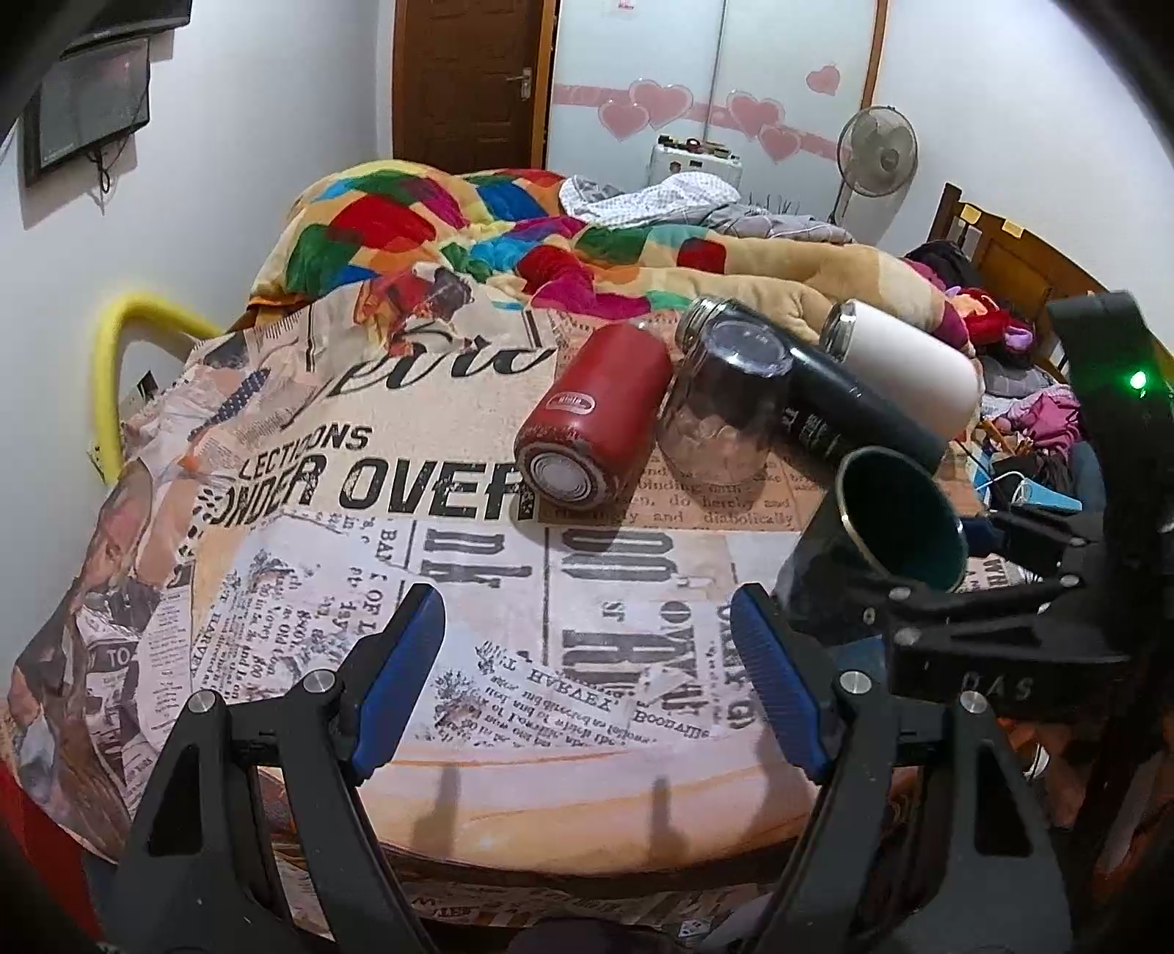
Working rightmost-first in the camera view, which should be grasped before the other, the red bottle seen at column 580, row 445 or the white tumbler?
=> the white tumbler
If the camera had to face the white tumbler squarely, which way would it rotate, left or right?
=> right
